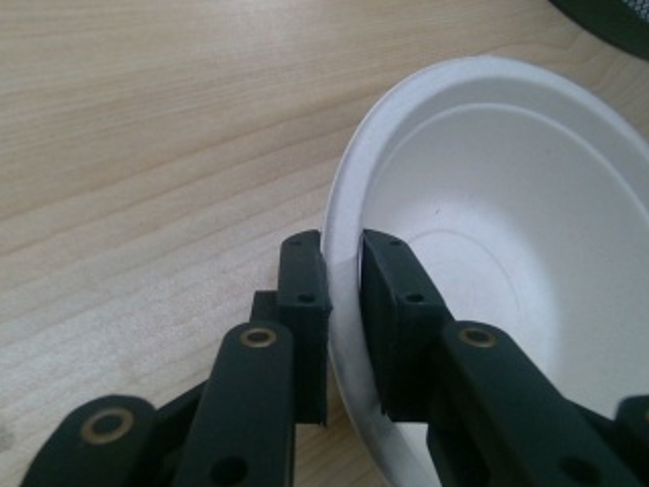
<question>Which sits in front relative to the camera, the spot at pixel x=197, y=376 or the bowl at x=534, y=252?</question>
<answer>spot at pixel x=197, y=376</answer>
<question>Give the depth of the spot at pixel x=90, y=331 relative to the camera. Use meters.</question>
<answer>0.123</answer>
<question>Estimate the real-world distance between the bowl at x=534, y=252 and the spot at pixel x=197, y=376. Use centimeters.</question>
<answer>13.0</answer>
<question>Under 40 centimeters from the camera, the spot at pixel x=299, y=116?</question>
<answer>Yes</answer>
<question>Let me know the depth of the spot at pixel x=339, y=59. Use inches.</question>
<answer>7.6</answer>
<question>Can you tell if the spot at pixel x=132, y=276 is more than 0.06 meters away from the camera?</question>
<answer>Yes</answer>
